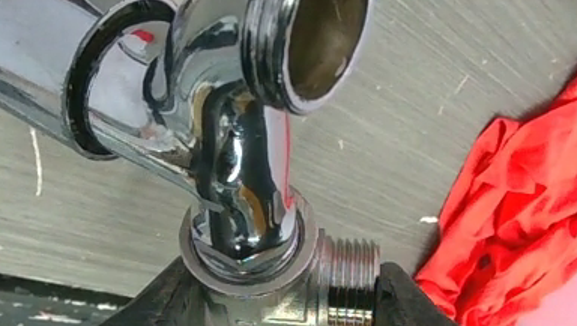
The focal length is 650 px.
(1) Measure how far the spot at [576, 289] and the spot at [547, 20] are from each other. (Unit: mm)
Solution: The distance is about 411 mm.
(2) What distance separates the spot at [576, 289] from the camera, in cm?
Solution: Looks like 80.0 cm.
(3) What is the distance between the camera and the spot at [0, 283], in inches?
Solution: Close to 16.3 in.
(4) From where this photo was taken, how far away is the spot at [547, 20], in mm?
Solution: Its depth is about 532 mm.
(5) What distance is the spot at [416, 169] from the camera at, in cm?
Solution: I'd say 56.1 cm.
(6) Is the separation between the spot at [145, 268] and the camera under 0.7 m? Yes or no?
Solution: Yes.
